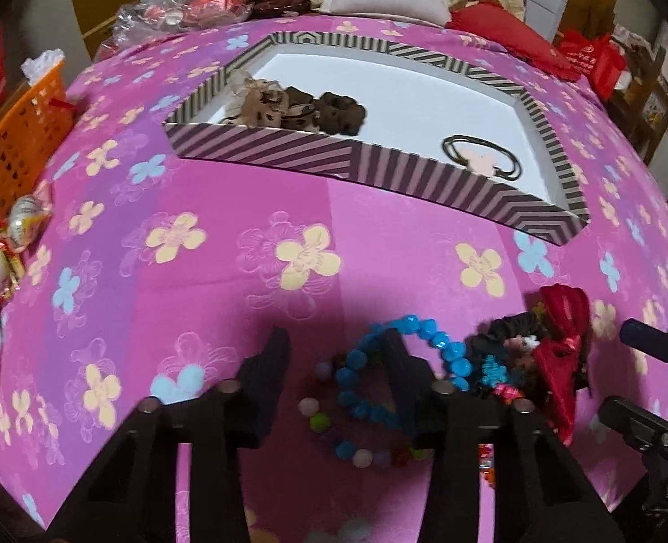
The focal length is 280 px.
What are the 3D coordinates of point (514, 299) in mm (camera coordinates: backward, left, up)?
(-149, -115, -18)

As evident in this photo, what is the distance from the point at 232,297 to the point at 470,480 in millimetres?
137

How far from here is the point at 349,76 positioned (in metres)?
0.251

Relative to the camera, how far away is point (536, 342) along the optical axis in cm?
12.1

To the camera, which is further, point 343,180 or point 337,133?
point 337,133

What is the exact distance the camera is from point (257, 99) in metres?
0.144

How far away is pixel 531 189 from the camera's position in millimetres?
192

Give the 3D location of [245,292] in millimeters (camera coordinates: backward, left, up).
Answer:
(-146, 49, -11)

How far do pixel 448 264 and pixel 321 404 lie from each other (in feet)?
0.352

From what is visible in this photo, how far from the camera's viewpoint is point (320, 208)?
17.1 cm

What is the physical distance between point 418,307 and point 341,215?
7.2 cm

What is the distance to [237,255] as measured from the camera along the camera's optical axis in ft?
0.509

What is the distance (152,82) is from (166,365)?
1.328 feet

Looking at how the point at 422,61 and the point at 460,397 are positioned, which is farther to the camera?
the point at 422,61

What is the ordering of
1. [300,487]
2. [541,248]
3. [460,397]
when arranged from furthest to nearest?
[541,248] > [300,487] > [460,397]

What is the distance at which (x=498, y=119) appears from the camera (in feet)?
0.779

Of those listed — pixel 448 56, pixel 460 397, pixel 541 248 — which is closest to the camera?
pixel 460 397

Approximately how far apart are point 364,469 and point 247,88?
0.279m

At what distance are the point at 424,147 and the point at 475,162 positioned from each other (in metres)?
0.044

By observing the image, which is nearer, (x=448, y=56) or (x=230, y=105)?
(x=230, y=105)

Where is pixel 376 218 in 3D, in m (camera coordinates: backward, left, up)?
(-0.169, -0.026, 0.033)

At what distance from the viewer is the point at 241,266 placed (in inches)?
5.99

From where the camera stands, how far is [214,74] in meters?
0.190
